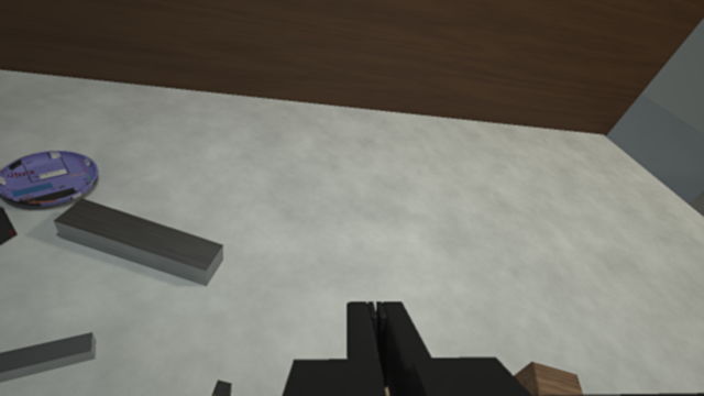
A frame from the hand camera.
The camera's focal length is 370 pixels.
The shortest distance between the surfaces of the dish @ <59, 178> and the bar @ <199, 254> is 0.7 in.
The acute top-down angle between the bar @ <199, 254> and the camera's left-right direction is 12 degrees.
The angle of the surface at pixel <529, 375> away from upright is 2 degrees.
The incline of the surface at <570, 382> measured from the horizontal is 0 degrees.
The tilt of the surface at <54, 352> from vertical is 90 degrees.
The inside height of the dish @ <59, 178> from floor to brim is 0.4 in.
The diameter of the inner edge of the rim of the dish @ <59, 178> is 3.1 in.
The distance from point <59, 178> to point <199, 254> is 7.4 in.
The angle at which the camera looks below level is 40 degrees.
